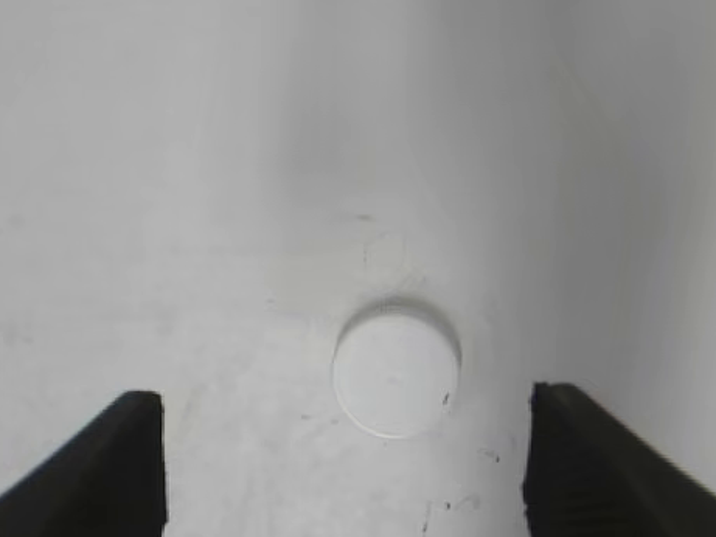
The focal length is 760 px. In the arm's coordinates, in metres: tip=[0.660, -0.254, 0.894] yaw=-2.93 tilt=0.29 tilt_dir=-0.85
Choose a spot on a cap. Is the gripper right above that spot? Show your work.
Cap: at (396, 371)
Where the gripper would land: (391, 314)
Offset right in the image ≈ 0.001 m
Offset up in the image ≈ -0.018 m
Image right, in the arm's axes = (cos(yaw), sin(yaw)) = (cos(-2.93), sin(-2.93)) = (-0.978, -0.210)
Image up, in the arm's axes = (-sin(yaw), cos(yaw)) = (0.210, -0.978)
Move = offset right × image right + offset up × image up = 0.001 × (-0.978, -0.210) + (-0.018) × (0.210, -0.978) = (-0.005, 0.017) m
Goal = tip + move = (0.660, -0.254) + (-0.005, 0.017) = (0.655, -0.237) m
Distance to move = √((-0.005)² + 0.017²) = 0.018 m
Lined up (within 0.02 m)? 0.018 < 0.02, so yes
